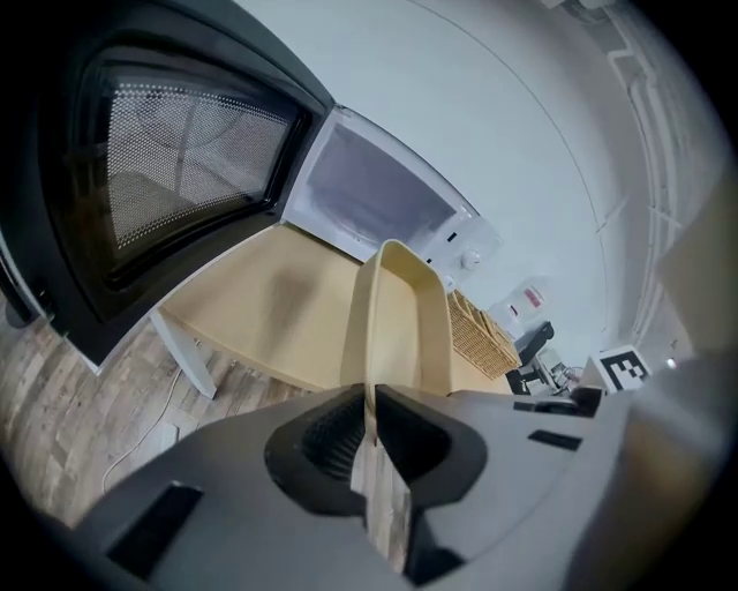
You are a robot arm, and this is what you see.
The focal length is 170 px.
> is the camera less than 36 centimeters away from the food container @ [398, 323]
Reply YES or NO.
YES
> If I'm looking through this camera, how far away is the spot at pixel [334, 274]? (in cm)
33.9 centimeters
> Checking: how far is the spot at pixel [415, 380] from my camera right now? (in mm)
168 millimeters
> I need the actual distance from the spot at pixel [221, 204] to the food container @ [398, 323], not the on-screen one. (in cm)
25.7 centimeters
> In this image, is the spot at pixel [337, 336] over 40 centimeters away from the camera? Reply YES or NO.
NO
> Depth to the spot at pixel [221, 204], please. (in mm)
163 millimeters
